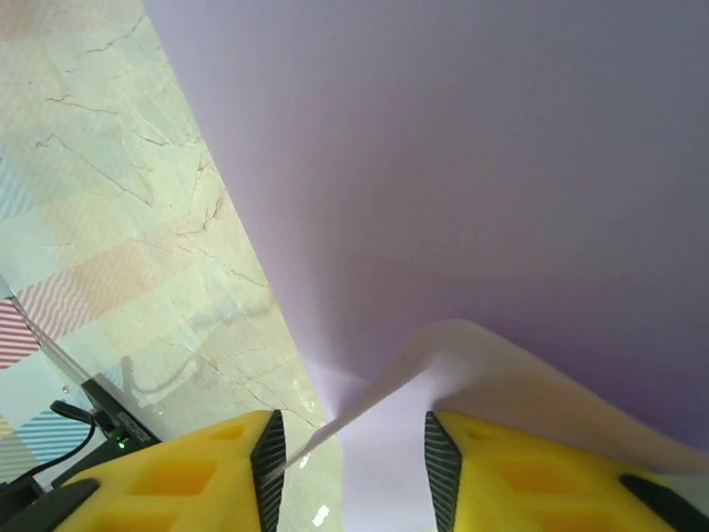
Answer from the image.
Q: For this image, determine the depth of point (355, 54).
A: 6.2 cm
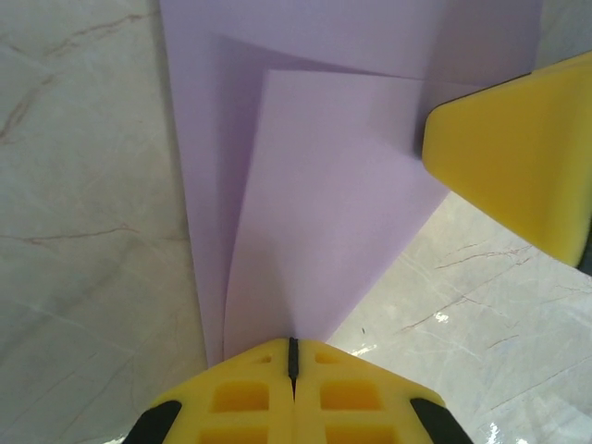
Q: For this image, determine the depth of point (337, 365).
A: 7.5 cm
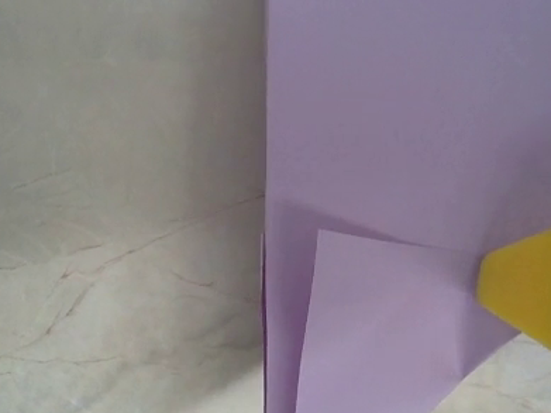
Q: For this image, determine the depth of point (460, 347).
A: 16.8 cm
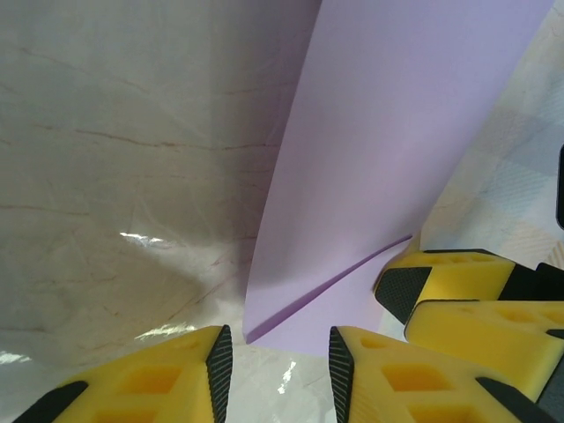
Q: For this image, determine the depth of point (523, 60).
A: 14.1 cm
